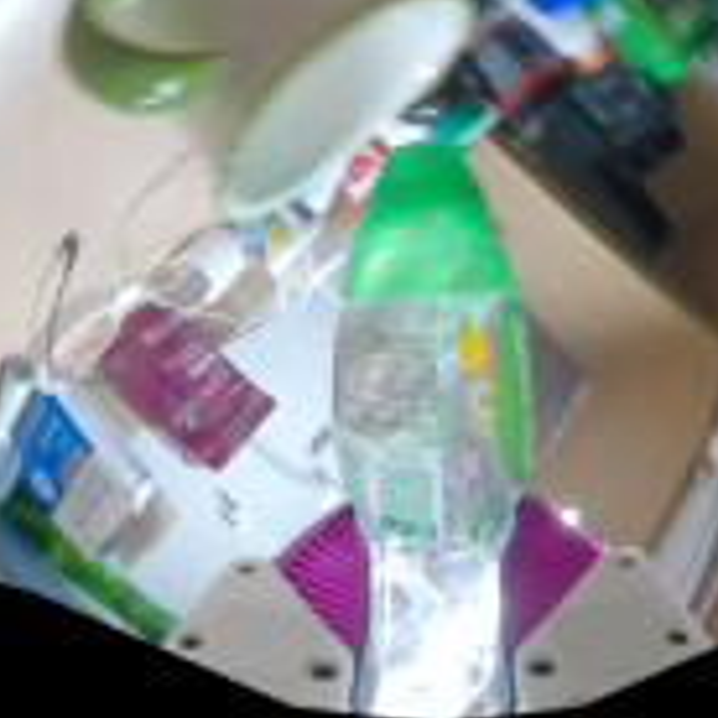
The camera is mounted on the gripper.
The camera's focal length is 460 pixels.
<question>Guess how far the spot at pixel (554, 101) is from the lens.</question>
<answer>Roughly 0.34 metres</answer>
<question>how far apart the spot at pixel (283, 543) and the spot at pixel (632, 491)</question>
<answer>Roughly 0.45 metres</answer>
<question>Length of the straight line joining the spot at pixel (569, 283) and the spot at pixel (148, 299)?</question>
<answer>Roughly 0.45 metres</answer>
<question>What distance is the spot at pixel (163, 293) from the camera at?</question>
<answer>Roughly 0.39 metres</answer>
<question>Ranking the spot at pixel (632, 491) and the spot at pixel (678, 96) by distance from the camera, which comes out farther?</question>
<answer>The spot at pixel (678, 96)</answer>
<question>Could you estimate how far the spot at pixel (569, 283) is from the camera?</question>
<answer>Roughly 0.47 metres</answer>
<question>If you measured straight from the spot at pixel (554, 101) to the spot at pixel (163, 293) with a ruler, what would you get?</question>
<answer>Roughly 0.40 metres</answer>
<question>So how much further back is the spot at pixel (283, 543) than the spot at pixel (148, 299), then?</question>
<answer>Roughly 0.19 metres</answer>
